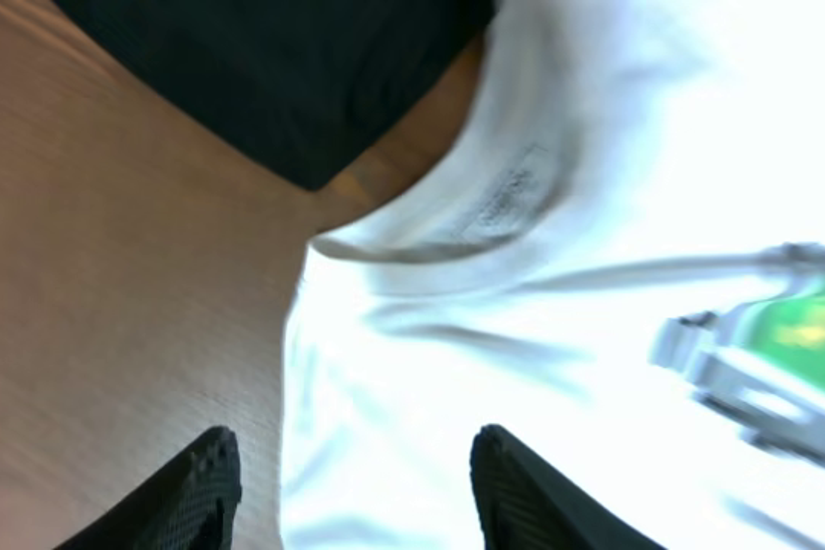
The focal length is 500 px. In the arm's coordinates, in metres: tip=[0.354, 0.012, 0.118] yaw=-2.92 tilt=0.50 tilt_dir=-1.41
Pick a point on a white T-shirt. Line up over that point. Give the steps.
White T-shirt: at (639, 165)
Going straight down, the gripper lands at: (344, 361)
Gap right in the image ≈ 0.129 m
Gap up in the image ≈ 0.089 m
Image right, in the arm's axes = (cos(yaw), sin(yaw)) = (cos(-2.92), sin(-2.92)) = (-0.976, -0.220)
Image up, in the arm's axes = (-sin(yaw), cos(yaw)) = (0.220, -0.976)
Move = gap right * image right + gap up * image up = 0.129 * (-0.976, -0.220) + 0.089 * (0.220, -0.976) = (-0.106, -0.115) m
New position = tip + move = (0.354, 0.012) + (-0.106, -0.115) = (0.248, -0.103) m
Length of the move = sqrt((-0.106)^2 + (-0.115)^2) = 0.156 m
Already lined up (within 0.02 m)? 0.156 >= 0.02, so no
